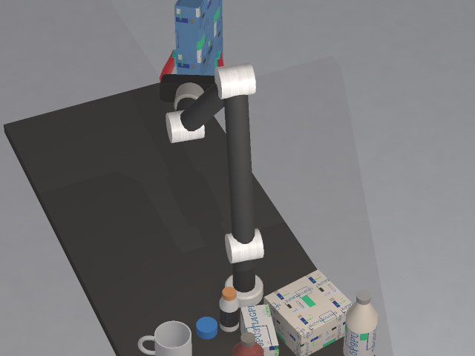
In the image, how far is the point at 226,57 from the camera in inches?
195.86

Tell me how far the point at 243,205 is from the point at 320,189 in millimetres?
1431

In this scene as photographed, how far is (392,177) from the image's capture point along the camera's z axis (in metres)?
4.523

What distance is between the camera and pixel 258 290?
3.223 m

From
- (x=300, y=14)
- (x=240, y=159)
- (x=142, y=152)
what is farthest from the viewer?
(x=300, y=14)

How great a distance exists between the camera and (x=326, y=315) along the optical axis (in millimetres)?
3110

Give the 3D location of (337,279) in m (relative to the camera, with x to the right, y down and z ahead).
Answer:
(0.288, 0.294, 4.197)

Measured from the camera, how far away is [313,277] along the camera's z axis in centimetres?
319.3

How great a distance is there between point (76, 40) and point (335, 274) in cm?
140.6

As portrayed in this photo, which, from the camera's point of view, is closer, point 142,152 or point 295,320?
point 295,320

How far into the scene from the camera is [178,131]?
307.2cm

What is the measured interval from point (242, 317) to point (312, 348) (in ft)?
0.540

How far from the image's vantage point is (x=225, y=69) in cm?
292.5

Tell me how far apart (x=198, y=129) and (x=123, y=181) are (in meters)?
0.510

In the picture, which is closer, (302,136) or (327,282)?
(327,282)

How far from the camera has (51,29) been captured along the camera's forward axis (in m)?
5.092

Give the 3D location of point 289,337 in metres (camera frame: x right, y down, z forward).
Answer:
(0.111, 0.342, 3.123)
